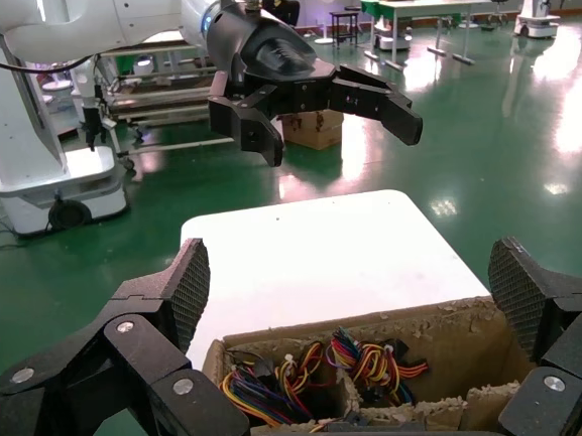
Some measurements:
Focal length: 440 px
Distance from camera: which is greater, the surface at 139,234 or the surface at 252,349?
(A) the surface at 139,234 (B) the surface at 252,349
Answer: A
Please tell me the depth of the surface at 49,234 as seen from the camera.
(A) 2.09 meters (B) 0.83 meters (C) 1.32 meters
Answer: A
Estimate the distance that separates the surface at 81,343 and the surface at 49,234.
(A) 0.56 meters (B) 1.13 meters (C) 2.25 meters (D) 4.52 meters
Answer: C
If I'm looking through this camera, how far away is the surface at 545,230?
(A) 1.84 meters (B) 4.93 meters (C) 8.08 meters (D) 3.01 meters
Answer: A
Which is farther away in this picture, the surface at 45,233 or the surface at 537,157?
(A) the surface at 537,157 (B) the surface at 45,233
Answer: A
